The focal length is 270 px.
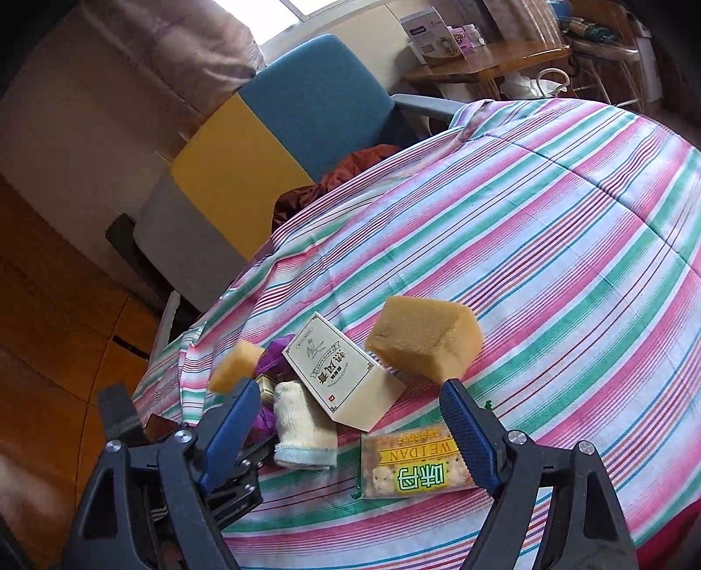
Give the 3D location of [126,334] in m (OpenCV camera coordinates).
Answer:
(-1.187, 0.146, 1.072)

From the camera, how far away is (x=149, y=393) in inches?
22.60

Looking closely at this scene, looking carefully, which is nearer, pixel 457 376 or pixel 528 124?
pixel 457 376

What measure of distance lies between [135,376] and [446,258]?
148.7 cm

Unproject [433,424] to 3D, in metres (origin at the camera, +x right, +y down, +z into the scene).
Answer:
(0.058, 0.081, 0.167)

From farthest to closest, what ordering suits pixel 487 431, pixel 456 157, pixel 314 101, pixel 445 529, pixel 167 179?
pixel 167 179 > pixel 314 101 > pixel 456 157 > pixel 445 529 > pixel 487 431

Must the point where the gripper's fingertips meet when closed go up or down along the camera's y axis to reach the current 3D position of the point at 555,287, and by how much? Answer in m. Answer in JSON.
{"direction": "up", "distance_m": 0.052}

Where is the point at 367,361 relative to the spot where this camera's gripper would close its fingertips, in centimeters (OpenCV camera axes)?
(1.2, 0.2, 5.8)

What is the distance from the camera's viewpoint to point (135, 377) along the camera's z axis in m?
1.03

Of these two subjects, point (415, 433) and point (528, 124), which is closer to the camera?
point (415, 433)

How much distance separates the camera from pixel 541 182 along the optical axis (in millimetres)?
226

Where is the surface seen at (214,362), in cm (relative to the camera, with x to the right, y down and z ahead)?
(-22.6, 9.4, 40.9)

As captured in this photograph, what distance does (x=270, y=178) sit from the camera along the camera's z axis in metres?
0.79

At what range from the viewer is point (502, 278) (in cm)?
20.7

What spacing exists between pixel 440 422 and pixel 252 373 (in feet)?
0.67

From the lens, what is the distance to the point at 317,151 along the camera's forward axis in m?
0.75

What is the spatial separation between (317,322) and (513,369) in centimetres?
16.8

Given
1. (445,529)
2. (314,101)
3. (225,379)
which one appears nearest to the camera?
(445,529)

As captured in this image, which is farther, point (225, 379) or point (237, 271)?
point (237, 271)

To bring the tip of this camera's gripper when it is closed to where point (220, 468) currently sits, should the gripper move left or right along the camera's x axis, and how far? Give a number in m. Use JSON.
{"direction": "left", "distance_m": 0.043}

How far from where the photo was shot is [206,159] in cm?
73.2

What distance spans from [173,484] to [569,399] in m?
0.21

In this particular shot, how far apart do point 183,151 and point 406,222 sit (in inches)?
35.25

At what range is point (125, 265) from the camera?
1122 millimetres

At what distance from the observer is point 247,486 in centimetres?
15.5

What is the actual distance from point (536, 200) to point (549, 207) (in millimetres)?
21

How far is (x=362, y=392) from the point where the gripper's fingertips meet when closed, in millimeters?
57
